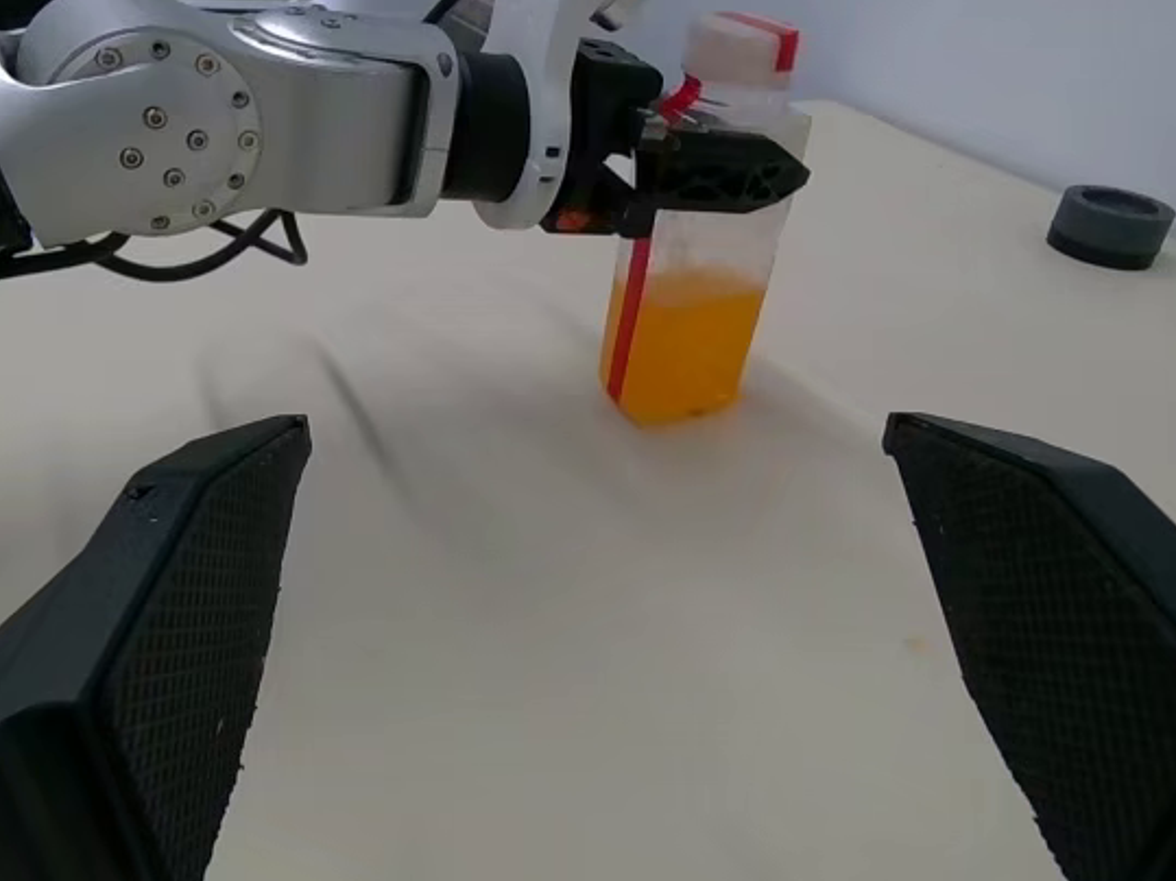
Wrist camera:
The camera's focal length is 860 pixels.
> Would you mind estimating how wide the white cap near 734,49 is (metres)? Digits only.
0.022
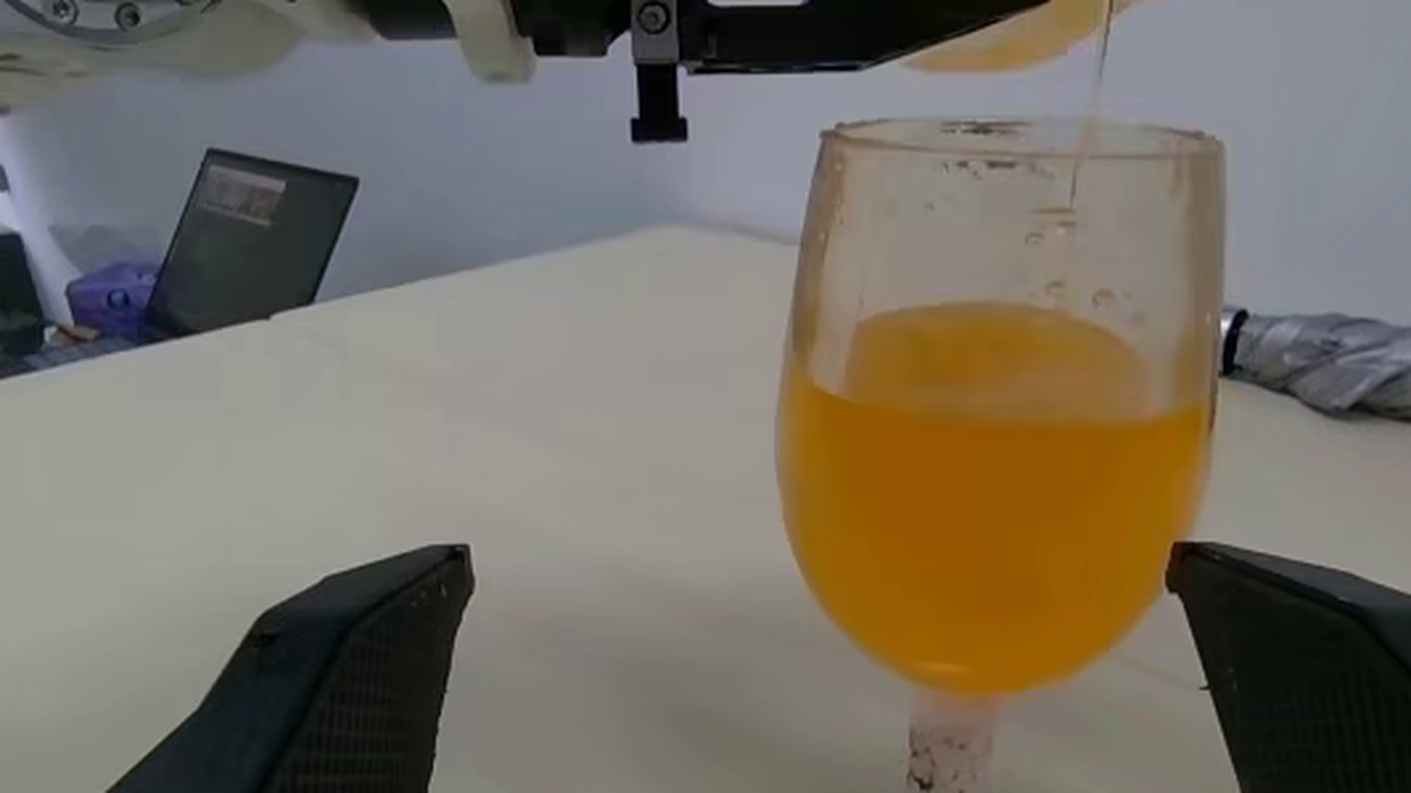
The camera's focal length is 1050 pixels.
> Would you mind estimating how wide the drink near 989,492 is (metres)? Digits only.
0.067
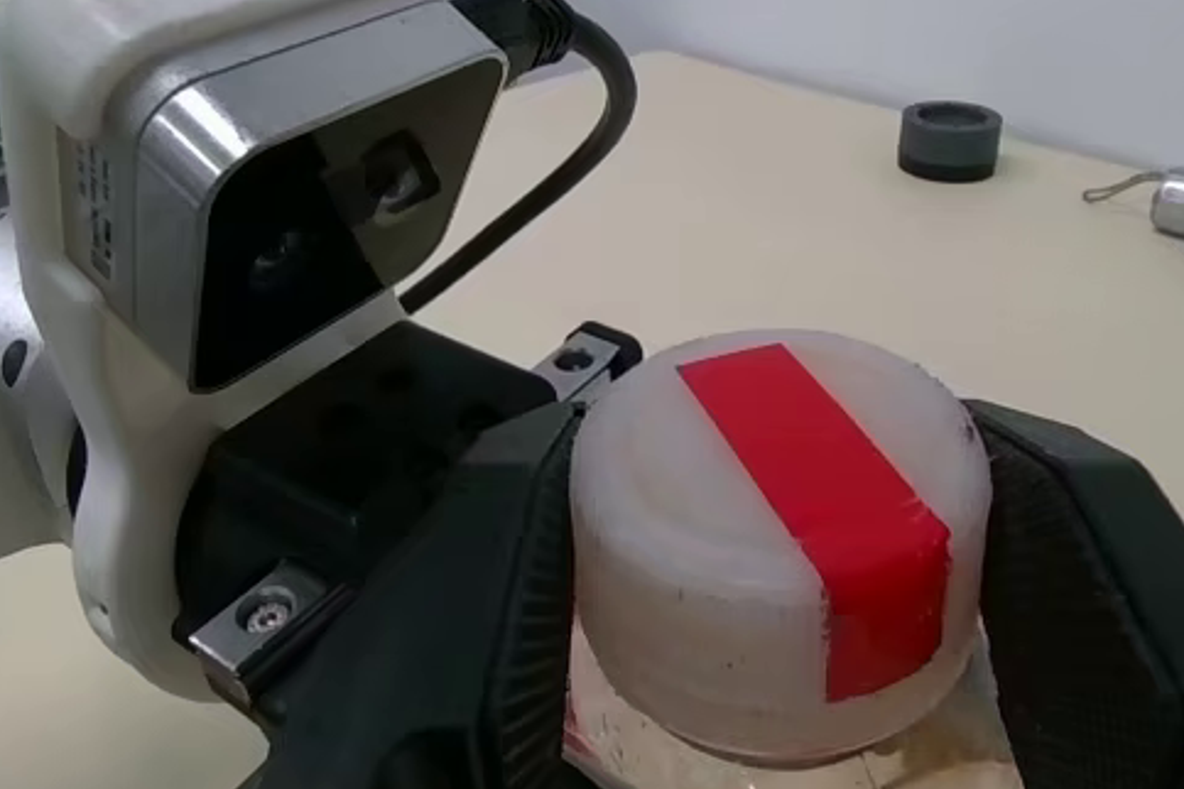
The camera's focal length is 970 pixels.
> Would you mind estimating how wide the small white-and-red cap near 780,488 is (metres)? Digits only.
0.035
